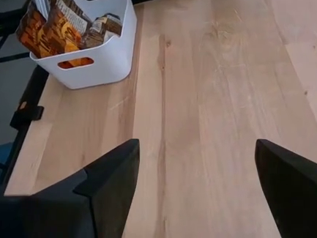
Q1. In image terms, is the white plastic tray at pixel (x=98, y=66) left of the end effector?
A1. Yes

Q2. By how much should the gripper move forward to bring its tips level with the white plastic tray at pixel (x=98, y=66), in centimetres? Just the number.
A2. 26

